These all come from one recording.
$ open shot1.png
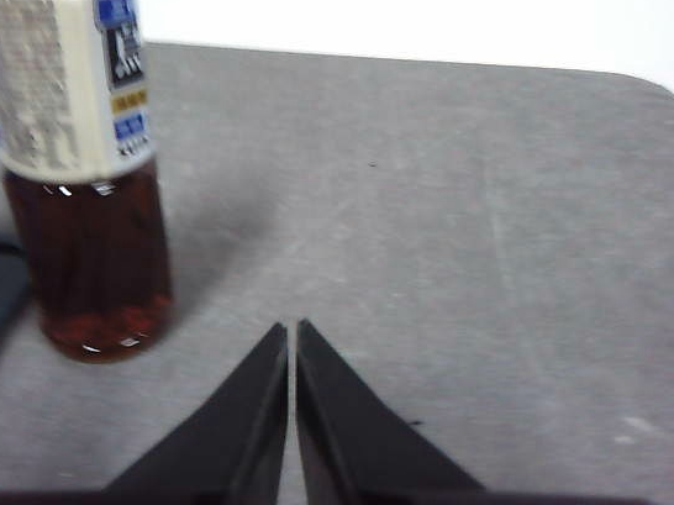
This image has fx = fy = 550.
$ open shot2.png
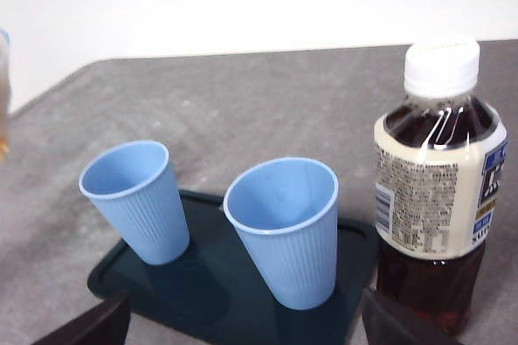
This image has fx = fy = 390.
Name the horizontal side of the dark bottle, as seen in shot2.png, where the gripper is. left
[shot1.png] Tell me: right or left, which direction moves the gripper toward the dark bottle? left
